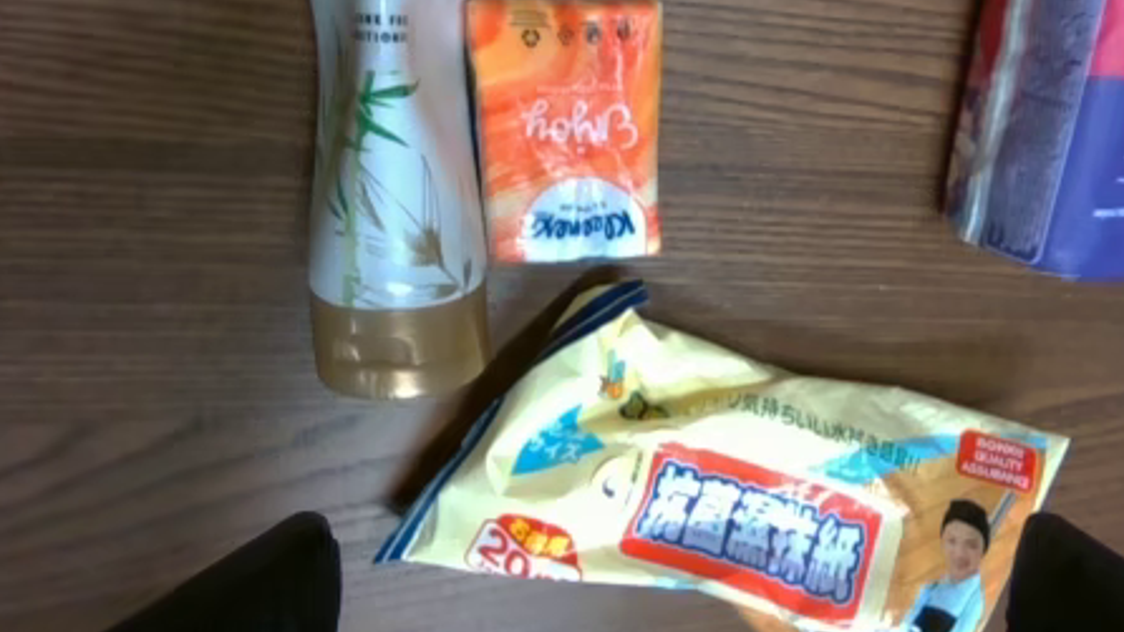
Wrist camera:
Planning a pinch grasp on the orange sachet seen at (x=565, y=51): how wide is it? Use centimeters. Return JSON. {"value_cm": 4.8}
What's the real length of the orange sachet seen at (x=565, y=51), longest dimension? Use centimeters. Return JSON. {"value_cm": 7.2}
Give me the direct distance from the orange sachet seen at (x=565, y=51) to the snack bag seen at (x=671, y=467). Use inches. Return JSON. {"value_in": 5.4}
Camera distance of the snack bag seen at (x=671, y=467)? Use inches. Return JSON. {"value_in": 10.7}
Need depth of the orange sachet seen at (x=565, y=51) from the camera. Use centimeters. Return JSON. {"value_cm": 21.6}
